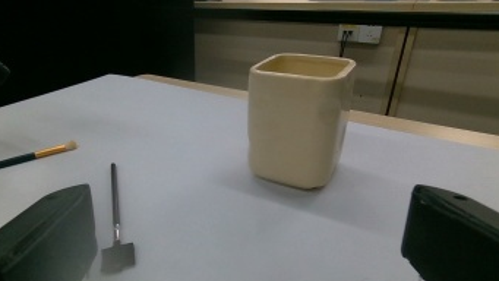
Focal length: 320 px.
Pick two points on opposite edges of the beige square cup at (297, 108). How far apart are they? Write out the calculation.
Real size ≈ 13.2 cm
Endpoints: (291, 184), (303, 54)
Size in the image = sqrt((303 - 291)^2 + (184 - 54)^2) = 131 px
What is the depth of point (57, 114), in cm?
51.3
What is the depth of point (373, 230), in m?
0.256
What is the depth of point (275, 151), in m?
0.293
